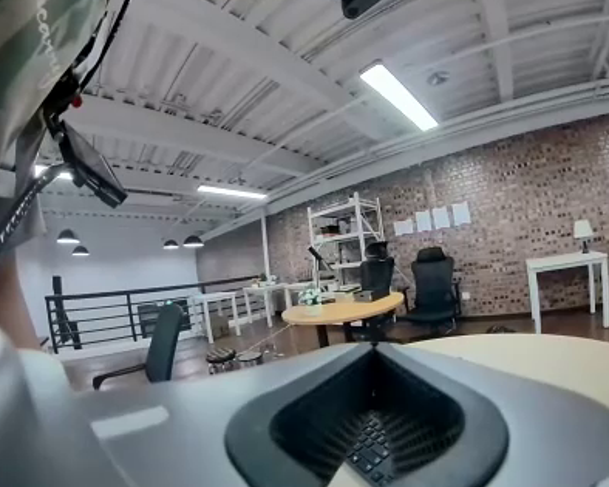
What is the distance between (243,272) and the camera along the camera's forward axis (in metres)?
6.05

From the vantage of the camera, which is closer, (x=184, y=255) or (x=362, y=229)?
(x=362, y=229)

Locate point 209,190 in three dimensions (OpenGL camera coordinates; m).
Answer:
(-1.570, 0.827, -3.822)

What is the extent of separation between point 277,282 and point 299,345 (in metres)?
2.29

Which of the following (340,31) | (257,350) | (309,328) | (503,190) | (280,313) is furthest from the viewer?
(280,313)

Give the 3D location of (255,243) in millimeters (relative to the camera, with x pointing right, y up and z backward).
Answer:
(-1174, -3, -5777)

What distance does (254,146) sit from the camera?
3.35 m

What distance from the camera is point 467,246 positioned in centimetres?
251.1

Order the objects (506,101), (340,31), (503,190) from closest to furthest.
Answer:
(340,31)
(506,101)
(503,190)

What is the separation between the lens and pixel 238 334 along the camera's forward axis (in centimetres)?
417.6

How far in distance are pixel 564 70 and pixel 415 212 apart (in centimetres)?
280.8

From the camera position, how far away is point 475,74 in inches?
68.66

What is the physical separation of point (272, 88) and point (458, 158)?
2.50 meters

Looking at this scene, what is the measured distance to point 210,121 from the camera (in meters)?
2.82

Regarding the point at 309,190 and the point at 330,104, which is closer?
the point at 330,104

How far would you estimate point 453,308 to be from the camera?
6.464 feet

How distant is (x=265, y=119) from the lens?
290.0cm

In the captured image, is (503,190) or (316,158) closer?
(503,190)

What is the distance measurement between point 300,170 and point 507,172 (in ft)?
10.40

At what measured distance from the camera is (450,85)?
2.01m

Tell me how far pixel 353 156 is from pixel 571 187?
296.2cm

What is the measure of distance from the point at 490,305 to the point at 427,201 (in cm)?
168.6

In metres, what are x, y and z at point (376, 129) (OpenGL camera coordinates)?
(0.873, 1.506, -2.723)
